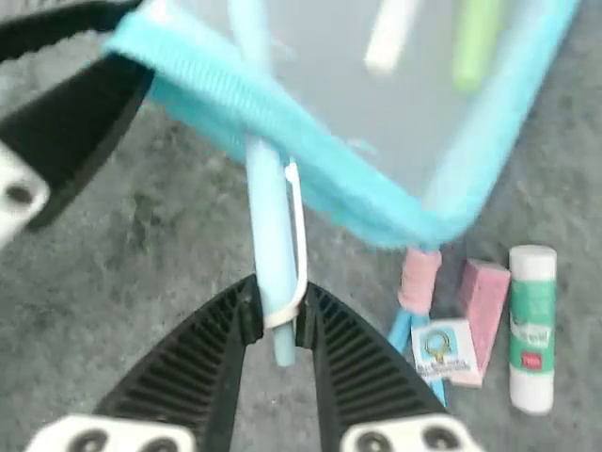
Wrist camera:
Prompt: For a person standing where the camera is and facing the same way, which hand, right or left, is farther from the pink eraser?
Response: left

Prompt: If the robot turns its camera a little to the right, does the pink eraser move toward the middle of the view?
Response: yes

